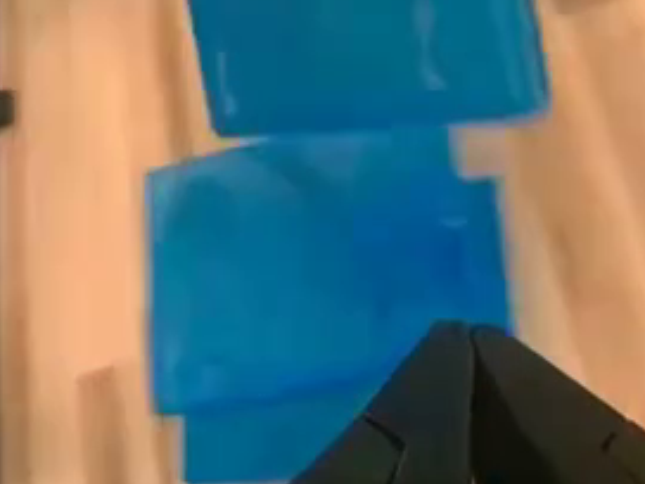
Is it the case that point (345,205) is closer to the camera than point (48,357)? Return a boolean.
True

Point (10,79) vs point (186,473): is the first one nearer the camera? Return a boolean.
False

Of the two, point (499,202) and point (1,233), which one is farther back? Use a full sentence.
Between point (499,202) and point (1,233), the object deeper in the scene is point (1,233).

